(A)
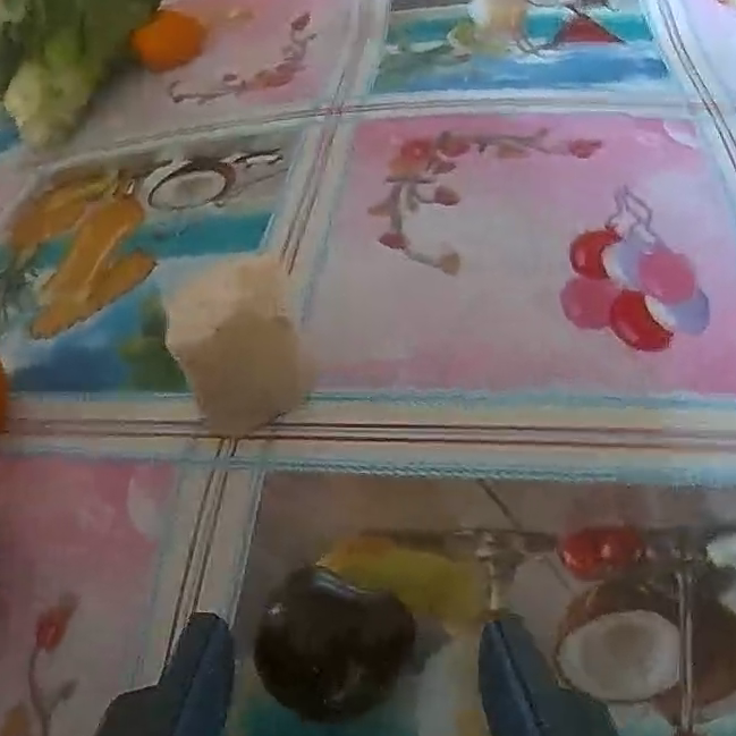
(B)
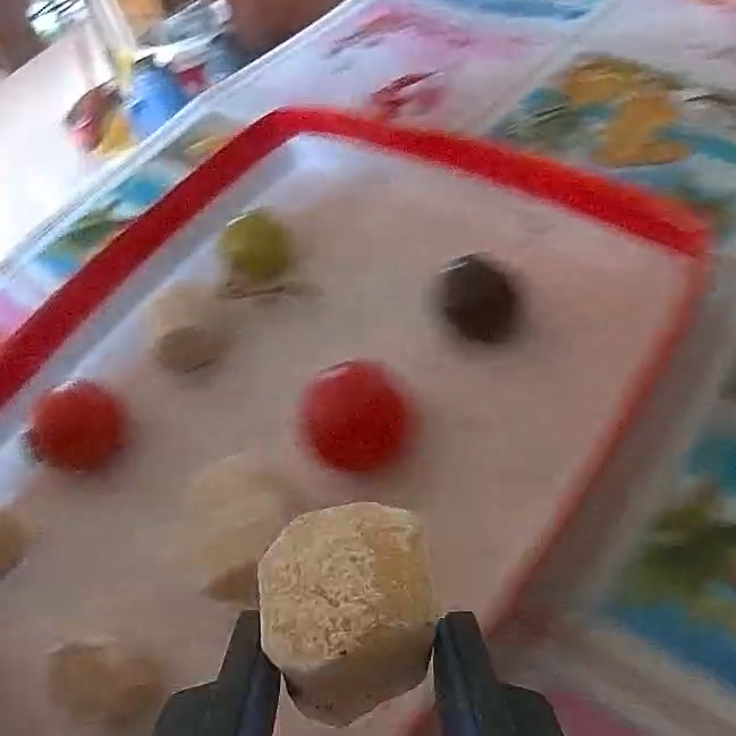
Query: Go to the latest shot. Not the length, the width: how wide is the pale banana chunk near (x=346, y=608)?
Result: About 1.1 in
